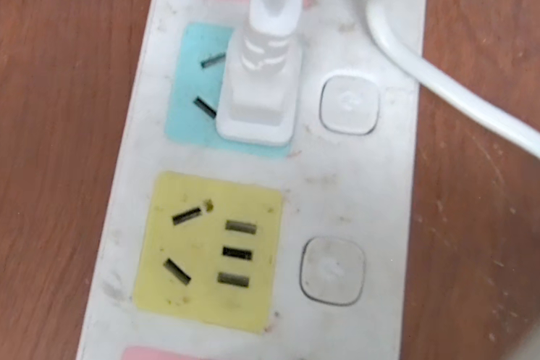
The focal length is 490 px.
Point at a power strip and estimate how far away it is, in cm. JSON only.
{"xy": [234, 222], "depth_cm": 12.8}
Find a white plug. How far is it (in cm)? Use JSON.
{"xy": [258, 101], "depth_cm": 12.4}
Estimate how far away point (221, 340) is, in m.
0.120
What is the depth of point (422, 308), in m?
0.145
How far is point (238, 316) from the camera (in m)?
0.121
